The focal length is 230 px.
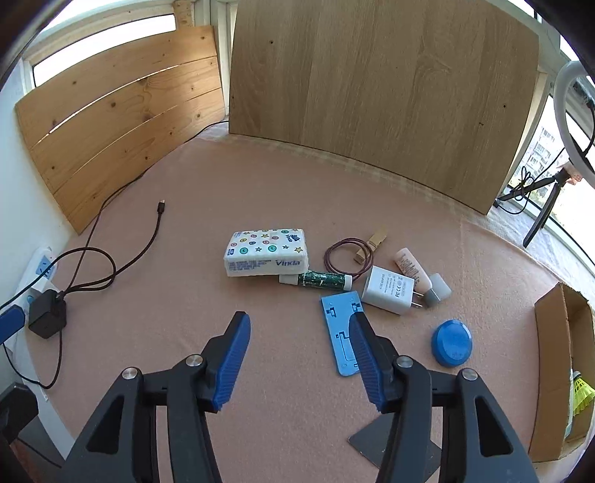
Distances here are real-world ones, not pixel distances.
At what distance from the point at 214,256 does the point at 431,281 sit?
244mm

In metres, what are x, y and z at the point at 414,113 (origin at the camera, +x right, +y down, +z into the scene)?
(0.186, -0.231, 0.279)

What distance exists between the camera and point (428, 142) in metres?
0.299

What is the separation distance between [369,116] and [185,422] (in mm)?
417

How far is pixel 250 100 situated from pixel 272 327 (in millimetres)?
418

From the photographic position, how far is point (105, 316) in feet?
0.626

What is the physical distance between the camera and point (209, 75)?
1.236ft

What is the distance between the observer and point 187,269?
234 mm

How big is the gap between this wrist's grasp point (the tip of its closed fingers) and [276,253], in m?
0.083

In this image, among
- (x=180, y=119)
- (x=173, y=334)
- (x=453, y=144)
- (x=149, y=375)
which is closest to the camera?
(x=149, y=375)

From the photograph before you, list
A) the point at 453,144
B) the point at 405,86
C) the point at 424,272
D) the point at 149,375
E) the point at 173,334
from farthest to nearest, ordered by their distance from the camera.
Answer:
the point at 453,144, the point at 405,86, the point at 424,272, the point at 173,334, the point at 149,375

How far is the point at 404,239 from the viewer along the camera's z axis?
0.271m

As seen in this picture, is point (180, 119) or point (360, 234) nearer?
point (360, 234)

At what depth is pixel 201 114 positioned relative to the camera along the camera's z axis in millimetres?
423

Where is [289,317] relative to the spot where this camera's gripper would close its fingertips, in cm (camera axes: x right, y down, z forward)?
(-1.0, 1.9, 8.0)

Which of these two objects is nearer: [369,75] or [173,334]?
[173,334]

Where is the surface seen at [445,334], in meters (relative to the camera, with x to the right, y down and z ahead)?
(0.145, 0.076, 0.185)

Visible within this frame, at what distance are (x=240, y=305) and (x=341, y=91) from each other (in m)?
0.359

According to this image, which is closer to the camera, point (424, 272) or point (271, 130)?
point (424, 272)

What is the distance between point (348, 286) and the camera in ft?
0.710

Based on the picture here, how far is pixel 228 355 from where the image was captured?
81 mm

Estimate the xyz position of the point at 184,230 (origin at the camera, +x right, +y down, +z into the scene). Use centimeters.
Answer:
(-14.7, -3.5, 26.8)

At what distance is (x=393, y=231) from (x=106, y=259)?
1.287ft

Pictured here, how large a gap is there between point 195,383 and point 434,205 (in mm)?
383

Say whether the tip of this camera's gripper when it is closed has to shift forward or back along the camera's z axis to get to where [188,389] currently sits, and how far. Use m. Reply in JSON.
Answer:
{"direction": "back", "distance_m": 0.070}

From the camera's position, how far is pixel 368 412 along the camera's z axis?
0.517 feet

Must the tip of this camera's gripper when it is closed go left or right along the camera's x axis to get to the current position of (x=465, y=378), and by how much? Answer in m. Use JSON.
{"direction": "right", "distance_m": 0.060}
